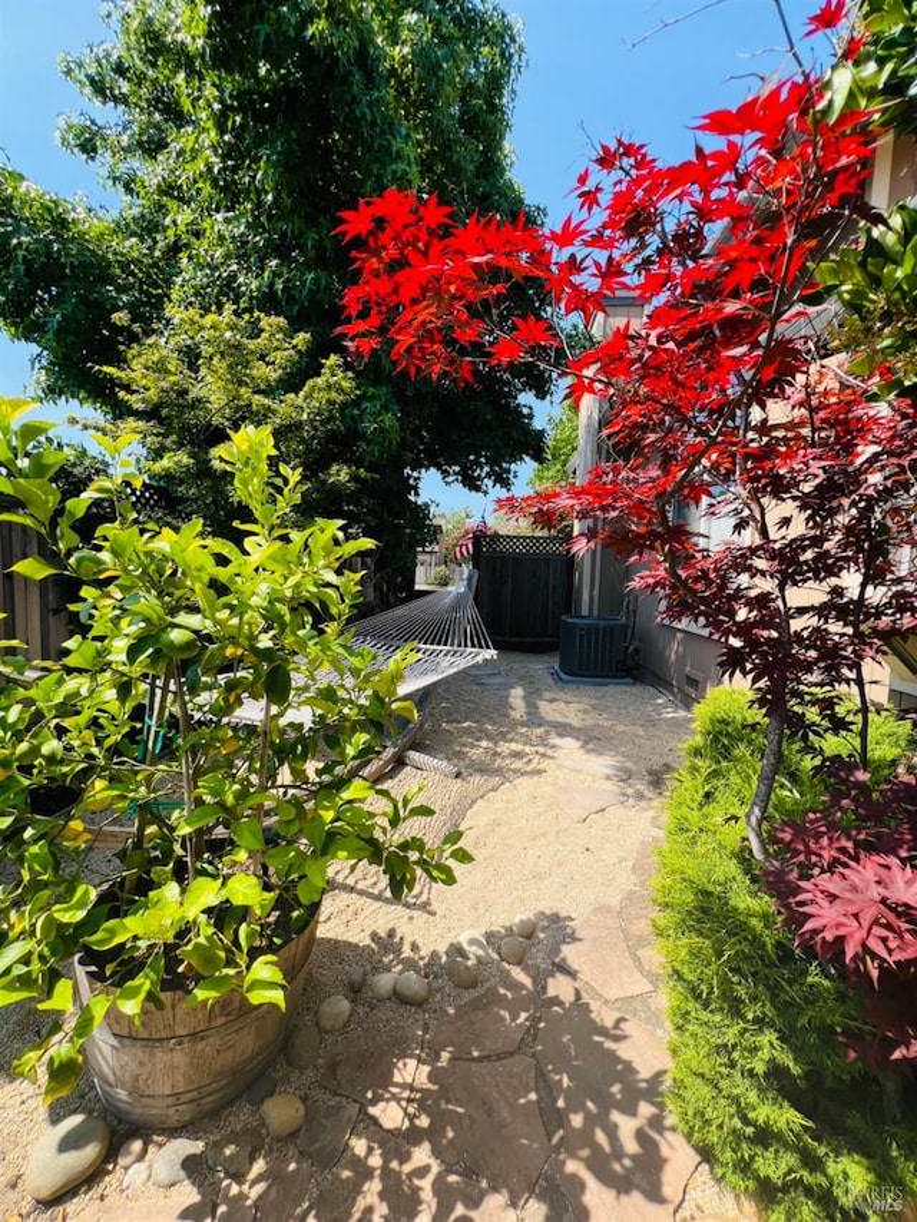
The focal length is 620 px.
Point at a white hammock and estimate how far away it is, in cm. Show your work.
Position in the image: (427, 639)
Opposite edges: (204, 711), (479, 616)
Apparent size = √((479 − 204)² + (711 − 616)²) = 291 px
Real size ≈ 197.6 cm
Depth = focal length × real size / apparent size = 620 × 197.6 / 291 = 421.0 cm
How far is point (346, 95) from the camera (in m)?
4.581
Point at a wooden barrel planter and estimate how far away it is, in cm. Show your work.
Position in the image: (189, 1047)
Opposite edges: (98, 1085), (301, 993)
Apparent size = √((301 − 98)² + (1085 − 993)²) = 223 px
Real size ≈ 54.3 cm
Depth = focal length × real size / apparent size = 620 × 54.3 / 223 = 151.0 cm
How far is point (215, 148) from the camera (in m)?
5.148
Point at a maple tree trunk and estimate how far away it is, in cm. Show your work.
Position in the image: (765, 785)
Opposite edges: (755, 860), (780, 712)
Apparent size = √((780 − 755)² + (860 − 712)²) = 150 px
Real size ≈ 47.1 cm
Depth = focal length × real size / apparent size = 620 × 47.1 / 150 = 194.7 cm
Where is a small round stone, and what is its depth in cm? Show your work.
Position in the image: (66, 1155)
Opposite edges: (29, 1195), (102, 1119)
Apparent size = √((102 − 29)² + (1195 − 1119)²) = 105 px
Real size ≈ 24.9 cm
Depth = focal length × real size / apparent size = 620 × 24.9 / 105 = 147.0 cm
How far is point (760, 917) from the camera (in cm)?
163.4
